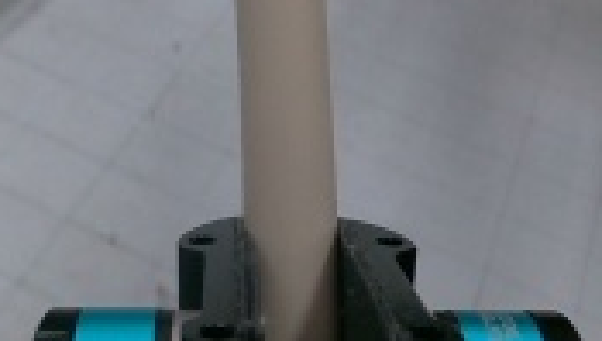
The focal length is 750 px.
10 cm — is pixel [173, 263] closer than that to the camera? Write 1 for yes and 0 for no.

0

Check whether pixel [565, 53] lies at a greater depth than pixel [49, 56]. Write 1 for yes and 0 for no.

1

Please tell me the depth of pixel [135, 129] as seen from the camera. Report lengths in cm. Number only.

19.4

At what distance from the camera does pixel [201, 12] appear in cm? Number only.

22.9

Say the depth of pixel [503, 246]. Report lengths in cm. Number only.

19.7

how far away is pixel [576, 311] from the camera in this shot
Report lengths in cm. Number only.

18.8

